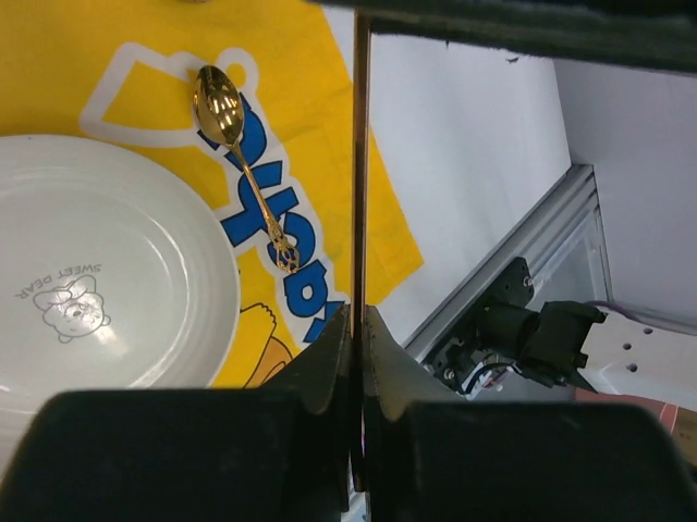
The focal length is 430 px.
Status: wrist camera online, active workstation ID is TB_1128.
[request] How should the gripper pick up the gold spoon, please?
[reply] Please grasp it gently around its thin handle and lift it straight up.
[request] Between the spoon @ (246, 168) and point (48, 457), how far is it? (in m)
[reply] Around 0.298 m.
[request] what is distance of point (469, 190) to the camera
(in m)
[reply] Its depth is about 0.479 m.
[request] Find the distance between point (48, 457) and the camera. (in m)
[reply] The depth is 0.031 m.
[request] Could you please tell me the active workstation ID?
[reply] TB_1128
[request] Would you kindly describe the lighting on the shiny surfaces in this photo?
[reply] The scene is fairly evenly lit, with some bright reflections on the shiny surfaces.
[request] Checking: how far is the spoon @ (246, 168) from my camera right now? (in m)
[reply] Estimated at 0.312 m.
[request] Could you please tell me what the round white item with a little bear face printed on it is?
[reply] A white plate
